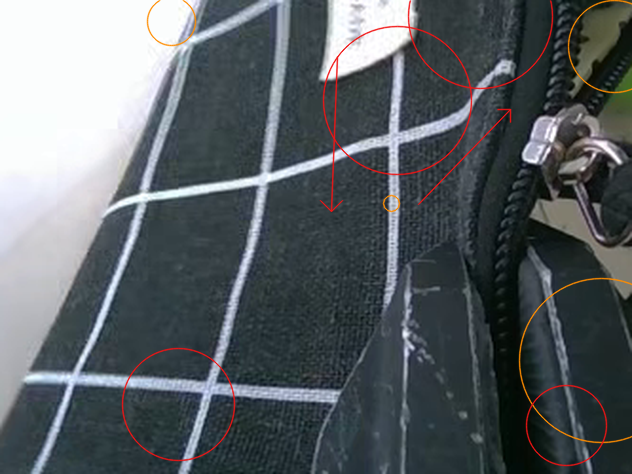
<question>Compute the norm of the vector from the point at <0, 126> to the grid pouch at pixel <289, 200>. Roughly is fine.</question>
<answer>roughly 116 mm</answer>
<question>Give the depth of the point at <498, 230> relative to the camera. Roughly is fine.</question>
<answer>roughly 82 mm</answer>
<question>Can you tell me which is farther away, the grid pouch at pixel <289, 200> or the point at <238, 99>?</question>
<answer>the point at <238, 99></answer>
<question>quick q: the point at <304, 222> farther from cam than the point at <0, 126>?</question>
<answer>nope</answer>
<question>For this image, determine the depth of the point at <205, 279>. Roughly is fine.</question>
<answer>roughly 142 mm</answer>
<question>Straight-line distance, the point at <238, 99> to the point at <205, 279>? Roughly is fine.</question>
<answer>roughly 42 mm</answer>
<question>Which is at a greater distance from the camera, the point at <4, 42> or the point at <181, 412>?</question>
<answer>the point at <4, 42></answer>
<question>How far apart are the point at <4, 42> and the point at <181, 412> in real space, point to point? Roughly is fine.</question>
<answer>roughly 150 mm</answer>
